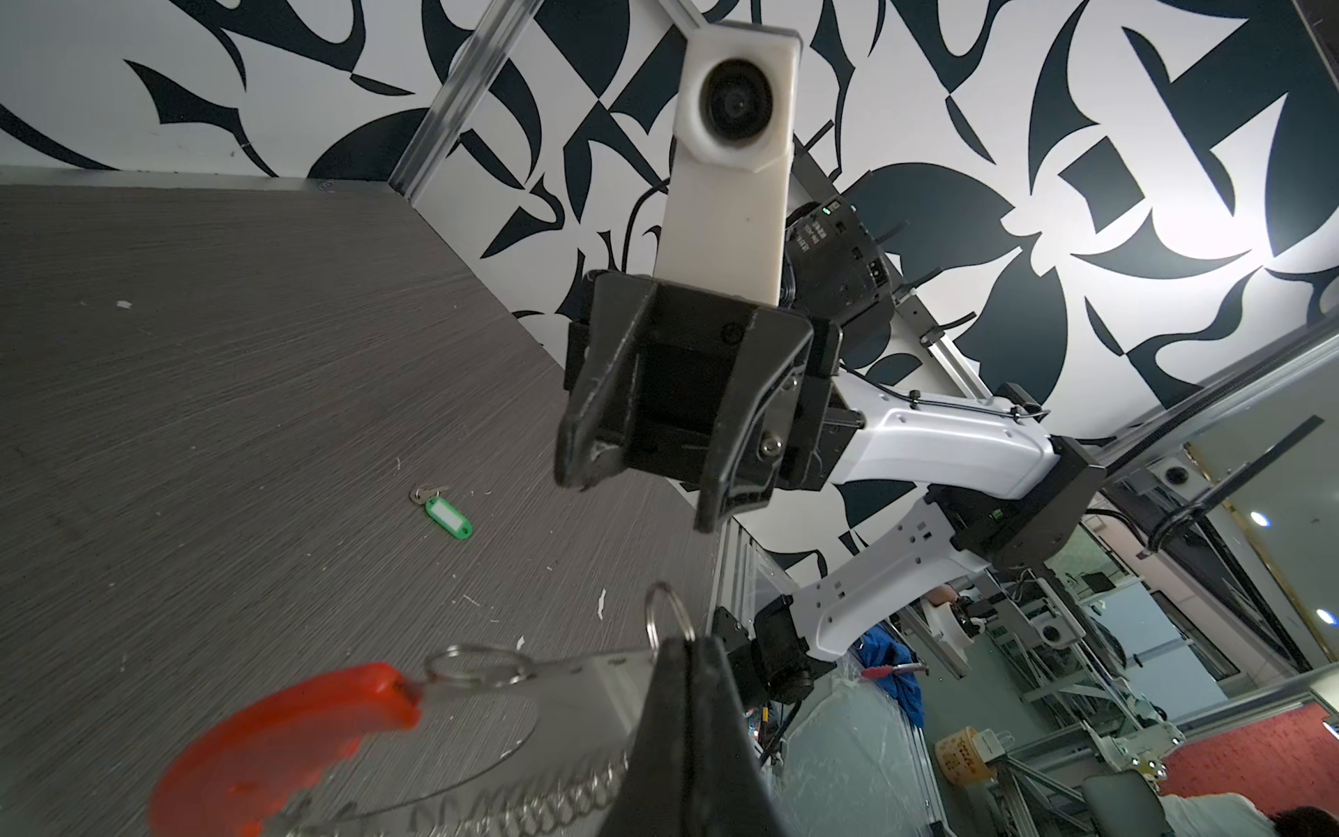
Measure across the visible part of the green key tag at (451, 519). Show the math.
Actual size: about 5.0 cm
Endpoints: (427, 500), (470, 535)
Apparent size = sqrt((470 - 427)^2 + (535 - 500)^2) = 55 px
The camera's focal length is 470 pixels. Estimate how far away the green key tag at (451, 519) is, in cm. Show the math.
Distance = focal length * actual size / apparent size = 470 * 5.0 / 55 = 42.7 cm
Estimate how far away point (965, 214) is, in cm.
62.0
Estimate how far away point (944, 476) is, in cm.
35.9
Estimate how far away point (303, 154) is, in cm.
56.0
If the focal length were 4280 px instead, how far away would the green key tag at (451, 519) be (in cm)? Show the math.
Distance = focal length * actual size / apparent size = 4280 * 5.0 / 55 = 389.1 cm
